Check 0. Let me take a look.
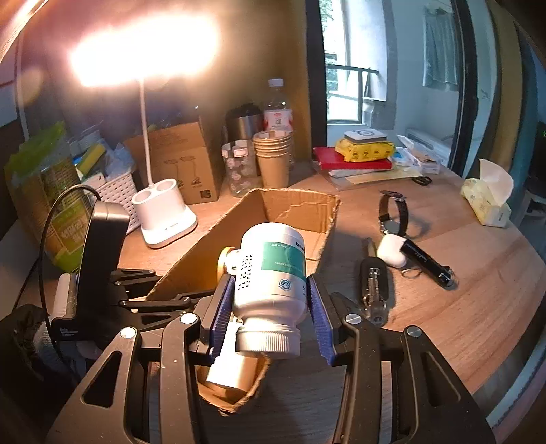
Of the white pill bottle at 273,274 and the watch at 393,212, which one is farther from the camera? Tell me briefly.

It would be the watch.

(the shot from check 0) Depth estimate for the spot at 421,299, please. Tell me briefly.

Close to 20 cm.

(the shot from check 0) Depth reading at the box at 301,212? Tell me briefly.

It's 30 cm away.

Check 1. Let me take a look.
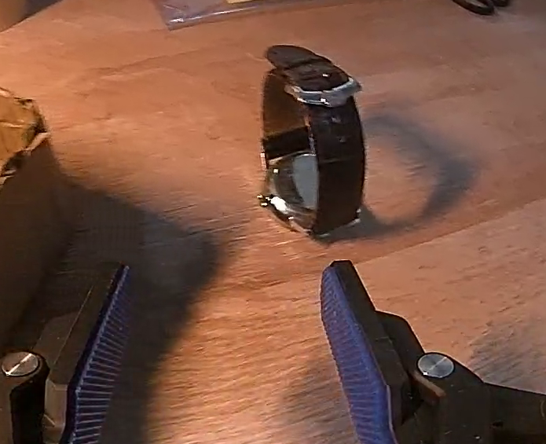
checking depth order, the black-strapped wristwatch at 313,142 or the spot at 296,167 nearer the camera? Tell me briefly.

That would be the black-strapped wristwatch at 313,142.

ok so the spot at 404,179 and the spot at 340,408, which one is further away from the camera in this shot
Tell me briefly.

The spot at 404,179 is farther.

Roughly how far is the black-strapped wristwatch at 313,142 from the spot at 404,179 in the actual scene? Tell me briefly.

It comes to 8 cm.

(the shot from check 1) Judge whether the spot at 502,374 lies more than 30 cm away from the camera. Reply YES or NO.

NO

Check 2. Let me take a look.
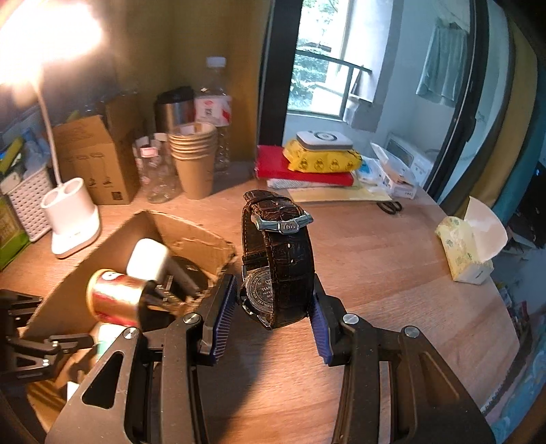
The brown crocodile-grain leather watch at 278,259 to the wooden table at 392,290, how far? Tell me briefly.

Straight line: 23 cm.

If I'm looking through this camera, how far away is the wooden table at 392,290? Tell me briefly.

The camera is 23 cm from the wooden table at 392,290.

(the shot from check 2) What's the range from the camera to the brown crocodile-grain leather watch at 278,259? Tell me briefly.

8 cm.

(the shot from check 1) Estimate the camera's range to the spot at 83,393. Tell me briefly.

The spot at 83,393 sits about 8 cm away.

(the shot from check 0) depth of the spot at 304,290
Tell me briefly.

11 cm, roughly.

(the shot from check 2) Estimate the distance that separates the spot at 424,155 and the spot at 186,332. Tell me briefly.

Best guess: 225 cm.

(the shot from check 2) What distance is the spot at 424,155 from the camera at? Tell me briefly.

Roughly 157 cm from the viewpoint.

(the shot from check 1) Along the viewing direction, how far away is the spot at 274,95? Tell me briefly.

That's 20 cm.

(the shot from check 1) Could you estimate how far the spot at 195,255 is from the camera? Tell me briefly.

About 20 cm from the camera.

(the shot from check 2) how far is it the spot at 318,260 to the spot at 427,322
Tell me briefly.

Estimated: 18 cm.

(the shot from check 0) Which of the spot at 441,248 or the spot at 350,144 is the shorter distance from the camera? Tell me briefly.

The spot at 441,248 is in front.

